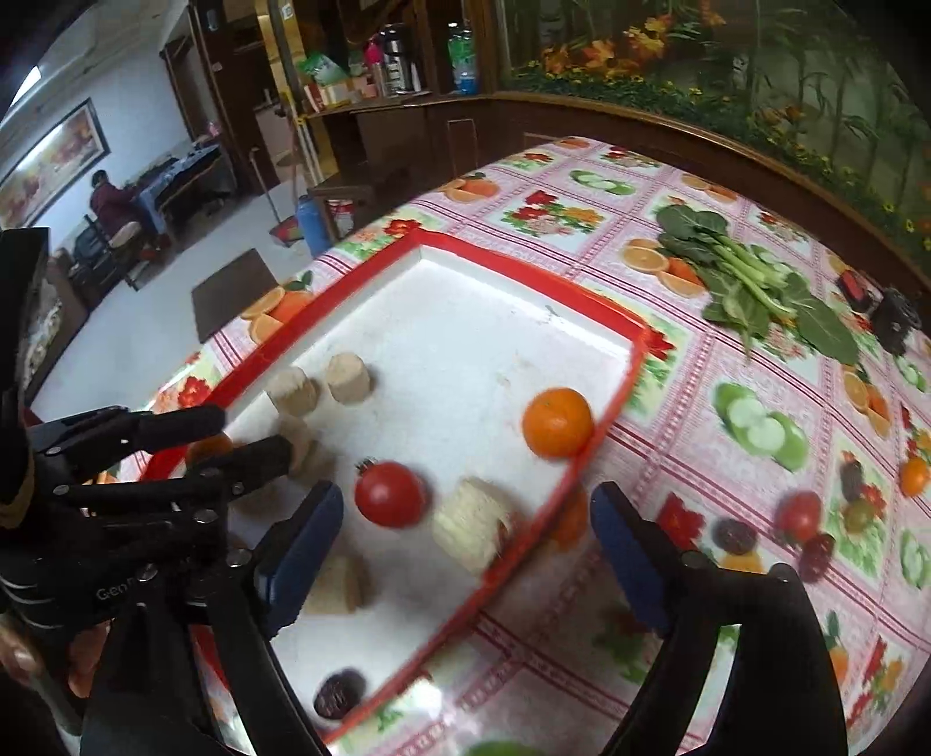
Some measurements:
Suppose wrapping paper unrolled sideways across the frame reached the orange @ (557, 421) first and the red tomato @ (390, 493) second. Which edge, right or left, did it start at?
right
If the camera photo were rotated 360 degrees, which side of the orange @ (557, 421) would the red tomato @ (390, 493) appear on: left or right?
left
